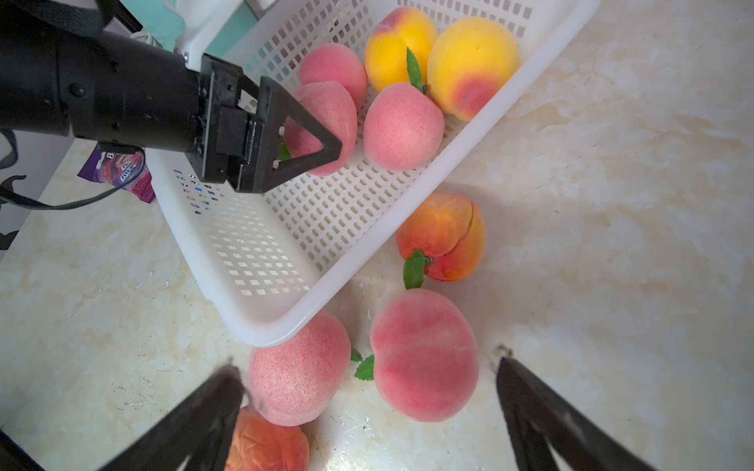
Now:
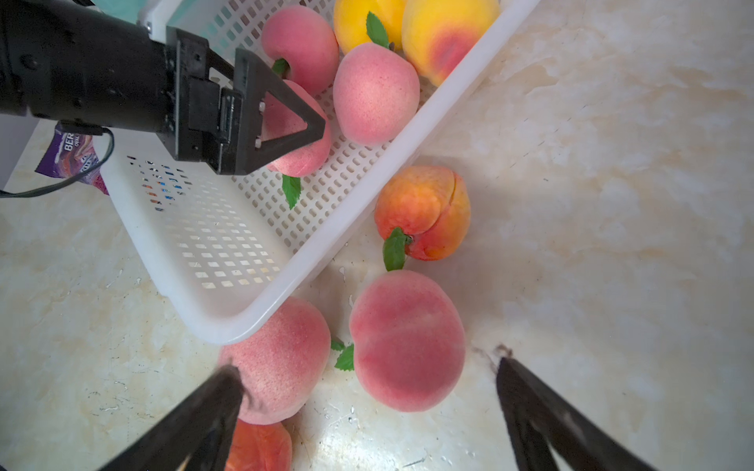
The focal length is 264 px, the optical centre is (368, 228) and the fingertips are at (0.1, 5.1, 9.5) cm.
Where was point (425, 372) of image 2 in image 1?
[443, 385]
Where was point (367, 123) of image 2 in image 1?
[393, 153]
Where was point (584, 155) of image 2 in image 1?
[593, 191]
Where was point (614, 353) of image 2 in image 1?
[619, 380]
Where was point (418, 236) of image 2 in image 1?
[437, 258]
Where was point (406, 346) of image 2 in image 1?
[426, 359]
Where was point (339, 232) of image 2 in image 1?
[371, 252]
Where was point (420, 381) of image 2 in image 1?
[438, 392]
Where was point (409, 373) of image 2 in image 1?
[428, 384]
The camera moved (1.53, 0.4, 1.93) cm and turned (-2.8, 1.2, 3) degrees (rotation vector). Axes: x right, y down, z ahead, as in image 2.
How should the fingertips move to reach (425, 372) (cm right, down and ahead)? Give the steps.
Match in image 1: (443, 385)
Lens distortion: small
With the camera's turn undone = (443, 385) rotated by (2.8, -1.2, -3) degrees = (443, 363)
Disparity in x = 443 - 425 = 18 px
Pixels from centre = 443 - 368 = 75 px
Depth = (focal length * move right - pixels from centre * move ahead) / disparity = (264 * 1.53 - 75 * 1.93) / 18 = (403.92 - 144.75) / 18 = 259.17 / 18 = 14.4 cm
Right of the camera ~ 3.1 cm
Down from the camera ~ 7.4 cm
Offset = (right, down, depth) - fingertips = (3.1, 7.4, 14.4) - (0.1, 5.1, 9.5) = (3.0, 2.3, 4.9) cm
Would the fingertips close on that exact spot? no
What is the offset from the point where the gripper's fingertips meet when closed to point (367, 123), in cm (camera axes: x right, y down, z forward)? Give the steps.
Match in image 1: (393, 153)
Lens distortion: small
With the camera's turn undone = (393, 153) rotated by (2.8, -1.2, -3) degrees = (383, 138)
Disparity in x = 383 - 367 = 16 px
Pixels from centre = 383 - 368 = 15 px
Depth = (focal length * move right - pixels from centre * move ahead) / disparity = (264 * 1.53 - 15 * 1.93) / 16 = (403.92 - 28.95) / 16 = 374.97 / 16 = 23.4 cm
Right of the camera ~ -0.1 cm
Down from the camera ~ -8.6 cm
Offset = (right, down, depth) - fingertips = (-0.1, -8.6, 23.4) - (0.1, 5.1, 9.5) = (-0.2, -13.7, 13.9) cm
Would the fingertips close on that exact spot? no
